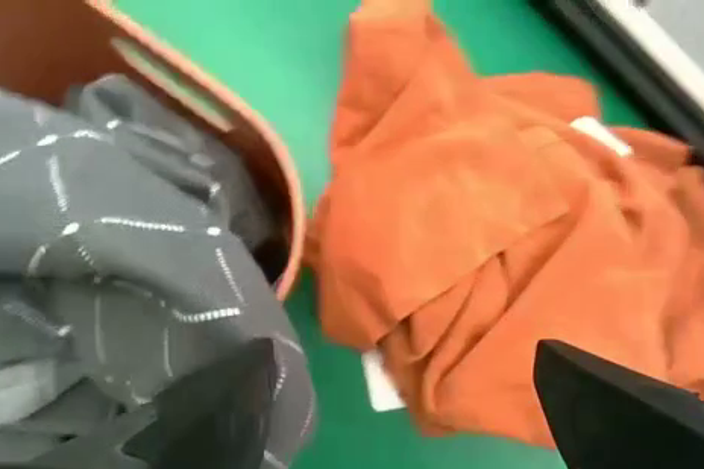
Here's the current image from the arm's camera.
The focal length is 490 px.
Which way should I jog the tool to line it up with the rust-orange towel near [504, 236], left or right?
right
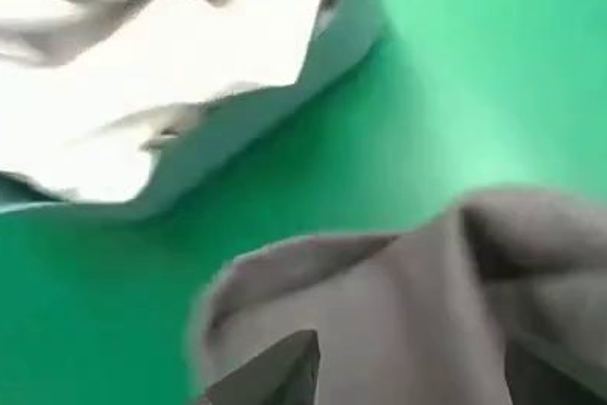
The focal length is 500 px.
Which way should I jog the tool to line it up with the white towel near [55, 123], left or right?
left
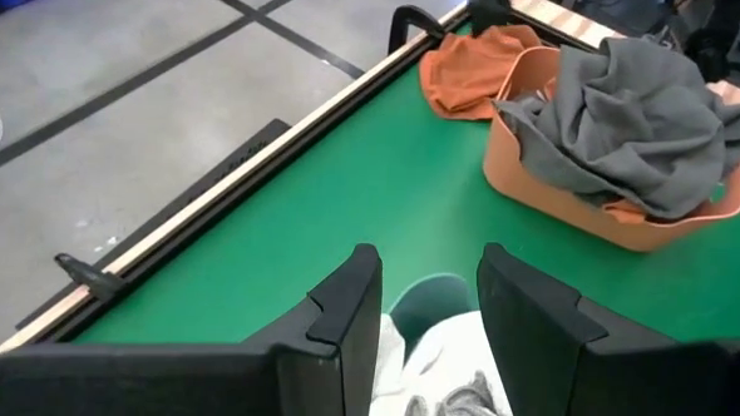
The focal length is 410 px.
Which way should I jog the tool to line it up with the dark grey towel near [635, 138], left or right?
right
